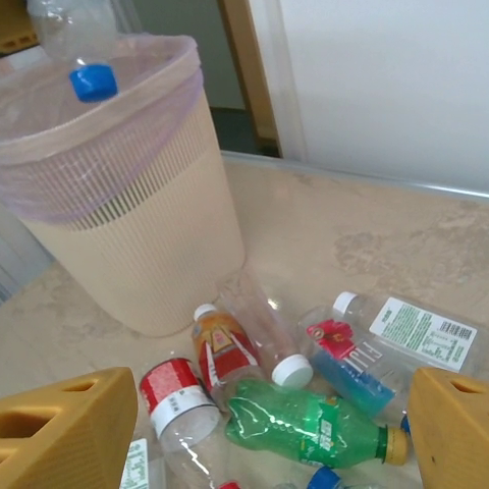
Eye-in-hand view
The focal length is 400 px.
**Question:** Suppose someone exchanges the positions of the green bottle at 307,427 and the white-labelled bottle at 186,420; where would the white-labelled bottle at 186,420 sit relative to the green bottle at 307,427 in the photo, right or left?
**Answer:** right

**Question:** Would the left-right distance between the white-labelled bottle at 186,420 and the green bottle at 307,427 start shrinking if the white-labelled bottle at 186,420 rolled toward the left of the picture?
**Answer:** no

